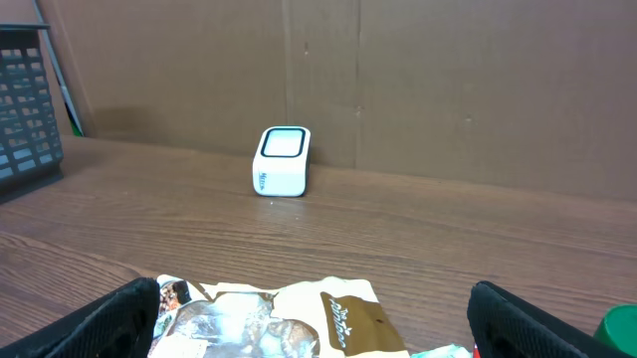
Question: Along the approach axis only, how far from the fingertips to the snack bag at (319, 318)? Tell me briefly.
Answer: Around 13 centimetres forward.

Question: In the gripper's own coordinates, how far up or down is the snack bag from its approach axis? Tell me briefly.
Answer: Just 16 centimetres down.

